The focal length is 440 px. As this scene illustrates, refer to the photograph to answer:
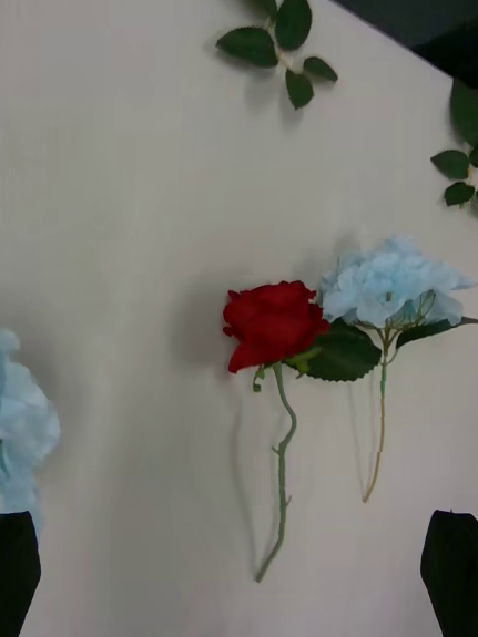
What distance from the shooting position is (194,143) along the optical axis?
0.349m

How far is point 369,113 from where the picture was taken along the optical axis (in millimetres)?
427

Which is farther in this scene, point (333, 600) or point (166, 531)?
point (333, 600)

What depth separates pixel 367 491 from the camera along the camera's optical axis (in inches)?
19.56

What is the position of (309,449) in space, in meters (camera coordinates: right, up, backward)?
(0.073, -0.134, -0.449)

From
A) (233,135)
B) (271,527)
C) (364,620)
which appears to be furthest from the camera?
(364,620)

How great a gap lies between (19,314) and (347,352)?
27.6cm

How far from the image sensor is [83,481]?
346 millimetres

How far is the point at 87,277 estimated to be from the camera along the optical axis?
32.5cm

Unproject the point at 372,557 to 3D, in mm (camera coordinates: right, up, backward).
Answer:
(157, -283, -516)

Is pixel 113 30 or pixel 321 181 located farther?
pixel 321 181

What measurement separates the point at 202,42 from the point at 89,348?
0.850 feet

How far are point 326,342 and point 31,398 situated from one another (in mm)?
248

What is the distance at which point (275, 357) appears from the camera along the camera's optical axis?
345 millimetres

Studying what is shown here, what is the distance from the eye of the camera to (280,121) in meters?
0.382

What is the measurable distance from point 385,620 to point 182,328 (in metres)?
0.469

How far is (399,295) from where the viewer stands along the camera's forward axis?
0.373 metres

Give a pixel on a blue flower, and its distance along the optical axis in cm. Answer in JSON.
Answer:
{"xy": [392, 284], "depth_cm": 37.7}
